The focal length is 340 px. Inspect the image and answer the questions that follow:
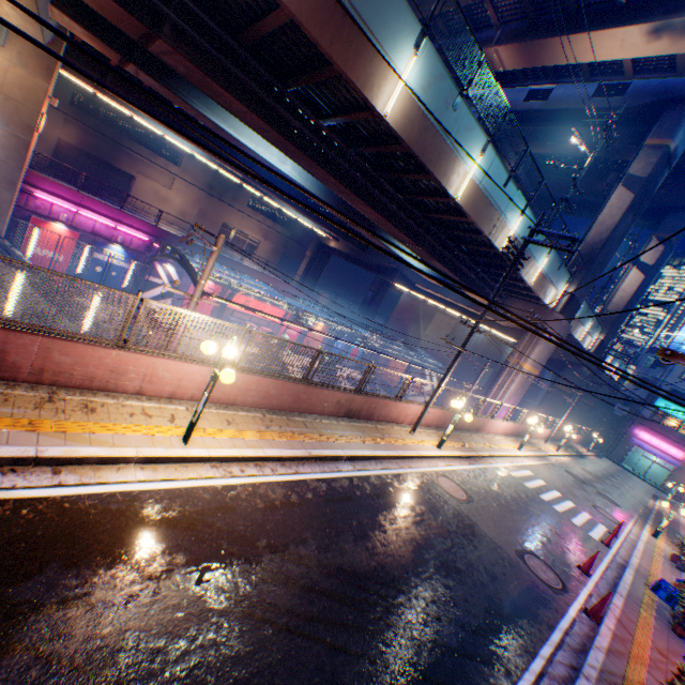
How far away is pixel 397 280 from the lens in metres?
36.4

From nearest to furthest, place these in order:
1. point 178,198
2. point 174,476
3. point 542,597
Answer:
point 174,476 < point 542,597 < point 178,198

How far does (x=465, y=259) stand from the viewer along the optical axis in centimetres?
2142

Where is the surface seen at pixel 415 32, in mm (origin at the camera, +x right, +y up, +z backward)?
(2139, 9040, -9992)

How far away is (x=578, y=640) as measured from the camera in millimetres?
7695

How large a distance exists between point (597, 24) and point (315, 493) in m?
28.6

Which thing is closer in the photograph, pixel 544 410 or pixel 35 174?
pixel 35 174

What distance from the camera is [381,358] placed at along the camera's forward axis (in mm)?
46688

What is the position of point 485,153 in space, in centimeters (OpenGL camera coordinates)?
(578, 764, -1385)

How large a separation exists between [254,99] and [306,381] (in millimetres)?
9550

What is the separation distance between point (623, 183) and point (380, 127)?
2151 centimetres

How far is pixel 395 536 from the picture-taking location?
26.0 ft

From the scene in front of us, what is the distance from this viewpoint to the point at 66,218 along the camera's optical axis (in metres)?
23.2

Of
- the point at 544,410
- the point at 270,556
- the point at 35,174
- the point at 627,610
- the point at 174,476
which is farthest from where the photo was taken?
the point at 544,410

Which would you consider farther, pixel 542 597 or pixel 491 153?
pixel 491 153

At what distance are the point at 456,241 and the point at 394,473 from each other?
47.1 feet

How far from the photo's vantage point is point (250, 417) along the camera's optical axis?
9219mm

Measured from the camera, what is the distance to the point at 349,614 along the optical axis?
5496 millimetres

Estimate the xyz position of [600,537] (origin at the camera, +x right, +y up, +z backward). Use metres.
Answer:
(11.22, -8.48, -14.87)

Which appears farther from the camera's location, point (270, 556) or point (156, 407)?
point (156, 407)

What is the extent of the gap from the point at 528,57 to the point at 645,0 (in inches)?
246

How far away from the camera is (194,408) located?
27.3ft

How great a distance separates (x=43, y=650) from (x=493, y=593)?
820 centimetres
